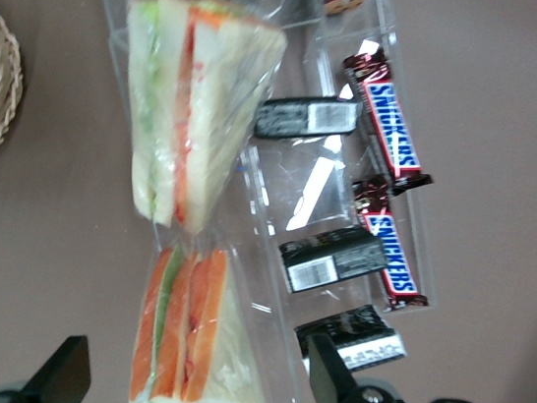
- What's the sideways correction so the jaws line up with the sandwich near (x=189, y=350) (metres)? Return JSON. Count right as positive.
- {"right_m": -0.009}
- how far in front of the tool tip is the sandwich near (x=189, y=350), along the approach
Use metres. Return JSON.
- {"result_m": 0.032}
